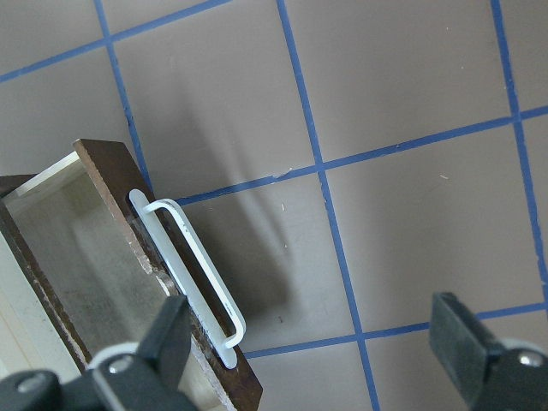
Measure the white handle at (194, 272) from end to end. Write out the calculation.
Actual span: about 16.2 cm
Edge pixels: (154, 202), (235, 344)
Apparent span = sqrt((235 - 154)^2 + (344 - 202)^2) = 163 px
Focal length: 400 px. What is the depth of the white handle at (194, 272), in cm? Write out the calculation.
Depth = focal length * actual span / apparent span = 400 * 16.2 / 163 = 39.8 cm
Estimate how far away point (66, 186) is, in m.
0.442
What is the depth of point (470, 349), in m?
0.115
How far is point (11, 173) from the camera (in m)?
0.586
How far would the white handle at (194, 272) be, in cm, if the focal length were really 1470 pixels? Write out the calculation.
Depth = focal length * actual span / apparent span = 1470 * 16.2 / 163 = 146.1 cm
